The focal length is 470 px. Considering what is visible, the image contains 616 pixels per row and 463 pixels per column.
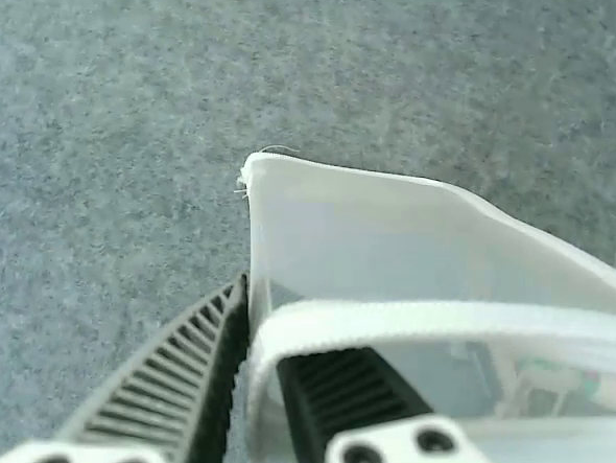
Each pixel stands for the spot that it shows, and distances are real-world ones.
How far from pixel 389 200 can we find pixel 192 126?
124mm

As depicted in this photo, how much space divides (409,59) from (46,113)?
22.0 cm

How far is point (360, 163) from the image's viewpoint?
0.927 feet

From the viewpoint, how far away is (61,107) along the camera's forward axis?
0.280 meters

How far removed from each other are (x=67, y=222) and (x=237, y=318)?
0.193 metres

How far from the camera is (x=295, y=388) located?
98 millimetres

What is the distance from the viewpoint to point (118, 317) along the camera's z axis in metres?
0.266

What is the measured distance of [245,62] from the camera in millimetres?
288

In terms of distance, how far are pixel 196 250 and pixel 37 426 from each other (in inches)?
5.13

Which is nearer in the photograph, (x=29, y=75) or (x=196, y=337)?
(x=196, y=337)

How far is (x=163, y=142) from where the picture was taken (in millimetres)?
280

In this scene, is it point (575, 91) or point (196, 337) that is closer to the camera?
point (196, 337)

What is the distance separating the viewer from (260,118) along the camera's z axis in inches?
11.18

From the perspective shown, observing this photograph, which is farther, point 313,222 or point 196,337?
point 313,222

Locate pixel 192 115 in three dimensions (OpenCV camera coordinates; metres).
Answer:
(-0.069, -0.069, 0.282)

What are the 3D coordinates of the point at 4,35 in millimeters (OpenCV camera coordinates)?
(-184, -119, 285)

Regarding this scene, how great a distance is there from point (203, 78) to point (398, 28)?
0.123 m

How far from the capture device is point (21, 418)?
0.257 meters

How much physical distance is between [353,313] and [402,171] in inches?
7.42

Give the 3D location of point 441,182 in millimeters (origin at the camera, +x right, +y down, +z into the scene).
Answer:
(79, -29, 282)

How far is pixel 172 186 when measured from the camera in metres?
0.277
